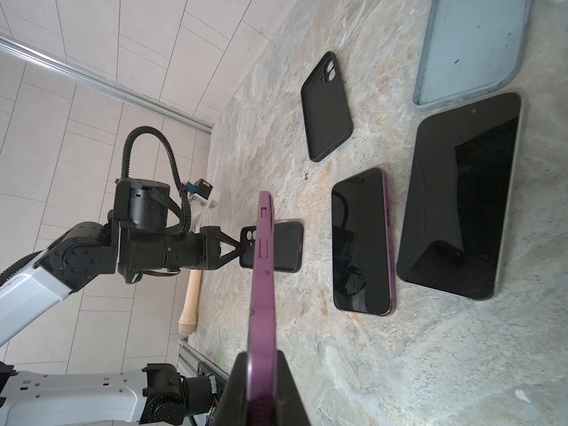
(1) Estimate depth: the large black-screened phone @ (x=460, y=195). Measure in m.
Solution: About 0.213 m
(2) Is the slimmer purple-edged phone @ (x=361, y=240) nearer to the camera than the point at (x=43, y=162), or the other way round?
Solution: The slimmer purple-edged phone @ (x=361, y=240)
(3) How far off is the point at (x=113, y=60) from whoever took this picture in m?
Solution: About 0.675 m
(4) Out of the point at (x=119, y=84) and the point at (x=321, y=336), which is closer in?
Solution: The point at (x=321, y=336)
(5) Please verify whether the lens is less than 0.1 m from the point at (x=448, y=29). Reply YES or NO.
Solution: NO
(6) Which of the point at (x=168, y=105) and the point at (x=122, y=231) is the camera farther from?
Solution: The point at (x=168, y=105)
(7) What's the length of the vector from the large black-screened phone @ (x=460, y=195) to the slimmer purple-edged phone @ (x=361, y=240) in m?
Solution: About 0.093 m
(8) Work out how far the point at (x=113, y=60) is from the point at (x=321, y=336). Measure in m.
Solution: About 0.871 m
